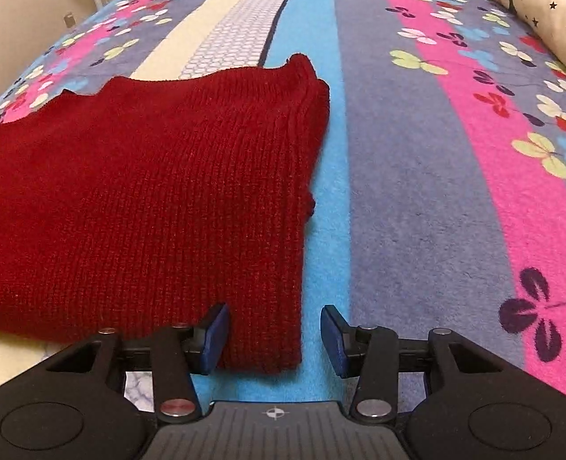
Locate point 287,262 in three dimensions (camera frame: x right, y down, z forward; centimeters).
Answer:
(0.2, 1.6, 16.5)

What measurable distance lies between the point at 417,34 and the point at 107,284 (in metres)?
0.54

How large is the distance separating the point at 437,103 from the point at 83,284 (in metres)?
0.36

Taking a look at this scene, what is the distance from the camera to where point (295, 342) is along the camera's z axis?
0.15 meters

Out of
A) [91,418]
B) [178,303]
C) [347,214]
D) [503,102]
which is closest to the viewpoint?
[91,418]

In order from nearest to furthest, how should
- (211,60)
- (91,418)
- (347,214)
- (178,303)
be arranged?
(91,418), (178,303), (347,214), (211,60)

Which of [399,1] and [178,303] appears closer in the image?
[178,303]

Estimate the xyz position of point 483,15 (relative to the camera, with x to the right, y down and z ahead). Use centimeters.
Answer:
(46.0, -49.0, 54.3)

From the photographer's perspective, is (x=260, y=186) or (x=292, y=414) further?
(x=260, y=186)

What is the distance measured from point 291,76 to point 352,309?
0.20 m

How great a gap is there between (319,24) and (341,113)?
27.5 cm

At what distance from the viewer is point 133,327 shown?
0.15 metres

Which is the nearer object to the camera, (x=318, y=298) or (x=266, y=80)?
(x=318, y=298)

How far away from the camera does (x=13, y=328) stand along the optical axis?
16.9 centimetres

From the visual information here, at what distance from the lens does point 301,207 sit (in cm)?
17.7

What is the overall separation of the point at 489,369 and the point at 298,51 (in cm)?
43.3

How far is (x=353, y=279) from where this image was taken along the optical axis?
203 millimetres

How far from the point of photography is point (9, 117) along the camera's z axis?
429 mm

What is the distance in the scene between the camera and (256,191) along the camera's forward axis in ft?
0.59

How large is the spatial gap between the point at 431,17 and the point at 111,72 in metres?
0.59

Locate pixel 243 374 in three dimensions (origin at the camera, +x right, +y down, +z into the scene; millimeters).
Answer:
(-22, 80, 173)

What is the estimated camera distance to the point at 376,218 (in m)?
0.23

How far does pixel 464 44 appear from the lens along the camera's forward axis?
1.416 ft
